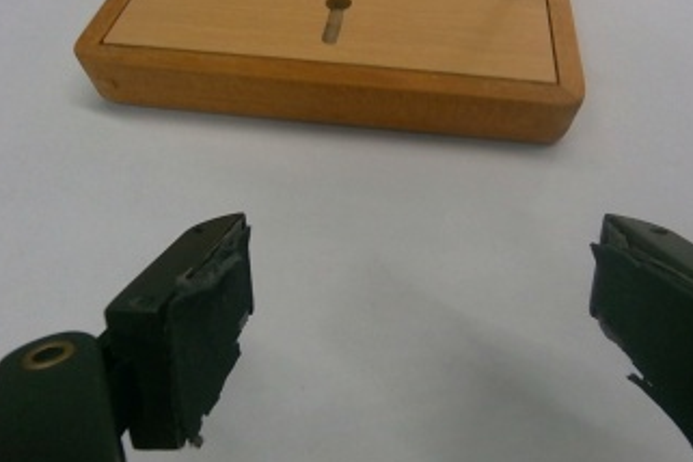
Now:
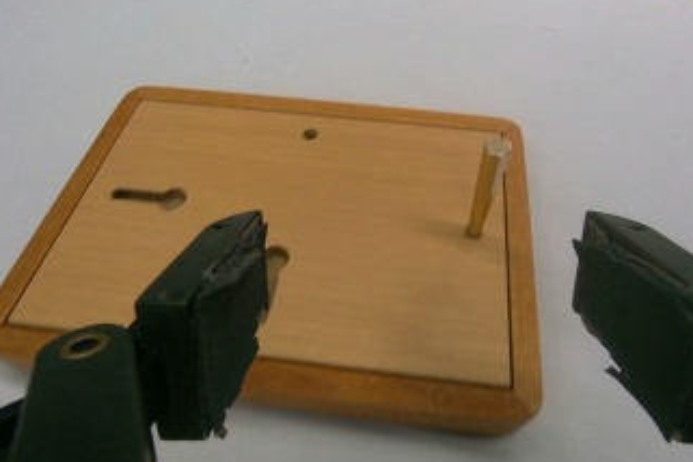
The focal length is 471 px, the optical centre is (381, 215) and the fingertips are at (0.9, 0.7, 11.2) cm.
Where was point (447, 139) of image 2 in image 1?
out of view
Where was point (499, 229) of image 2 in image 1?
out of view
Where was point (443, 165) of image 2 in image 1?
out of view
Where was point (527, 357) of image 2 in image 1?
[570, 65]
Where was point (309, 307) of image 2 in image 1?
[372, 33]
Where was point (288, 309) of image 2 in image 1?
[354, 34]
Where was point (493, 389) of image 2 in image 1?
[541, 84]
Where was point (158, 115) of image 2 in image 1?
out of view
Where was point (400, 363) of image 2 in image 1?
[459, 68]
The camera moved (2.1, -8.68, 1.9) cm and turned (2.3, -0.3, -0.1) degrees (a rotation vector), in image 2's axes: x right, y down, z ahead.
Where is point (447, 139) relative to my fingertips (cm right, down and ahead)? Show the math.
Same point in image 1: out of view, so can't triangulate
Depth by eye ≈ 19.2 cm
Right of the camera = (x - centre x) · depth / focal length = (447 - 381) · 19.2 / 471 = 2.7 cm
Down from the camera = (y - centre y) · depth / focal length = (139 - 215) · 19.2 / 471 = -3.1 cm
From the fingertips = (right, down, depth) - fingertips = (2.7, -3.1, 19.2) - (0.9, 0.7, 11.2) = (1.8, -3.8, 8.0) cm
Between the fingers? no
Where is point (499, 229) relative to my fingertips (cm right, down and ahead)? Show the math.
Same point in image 1: out of view, so can't triangulate
Depth by eye ≈ 16.7 cm
Right of the camera = (x - centre x) · depth / focal length = (499 - 381) · 16.7 / 471 = 4.2 cm
Down from the camera = (y - centre y) · depth / focal length = (229 - 215) · 16.7 / 471 = 0.5 cm
From the fingertips = (right, down, depth) - fingertips = (4.2, 0.5, 16.7) - (0.9, 0.7, 11.2) = (3.3, -0.2, 5.5) cm
Between the fingers? no
